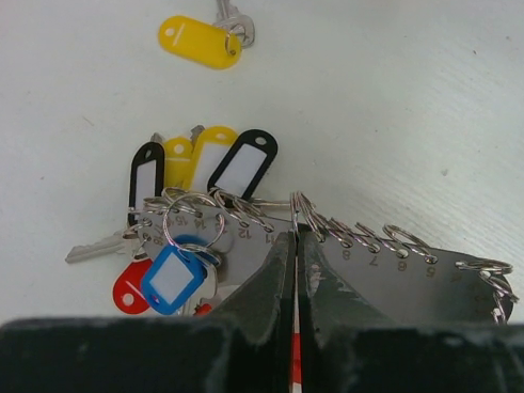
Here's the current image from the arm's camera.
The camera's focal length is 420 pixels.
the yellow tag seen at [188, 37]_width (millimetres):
21
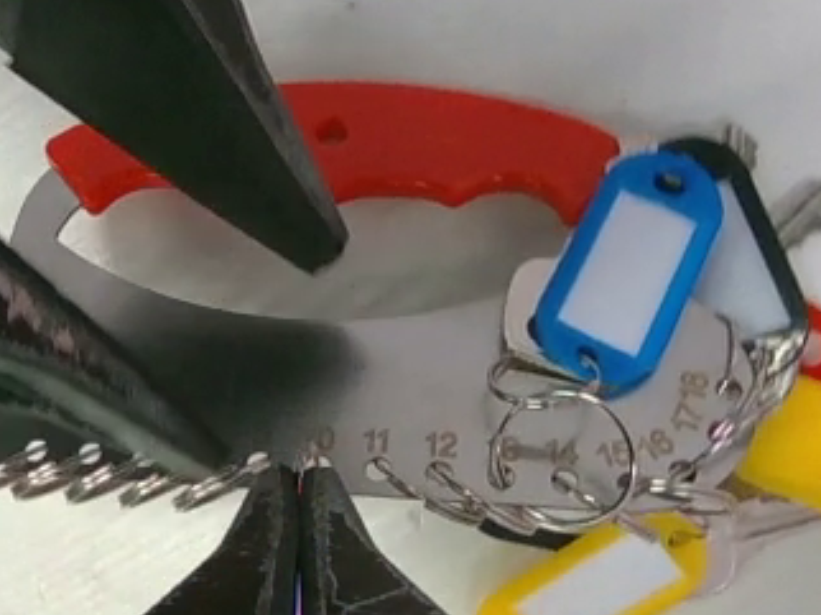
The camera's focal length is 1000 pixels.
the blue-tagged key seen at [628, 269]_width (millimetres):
21
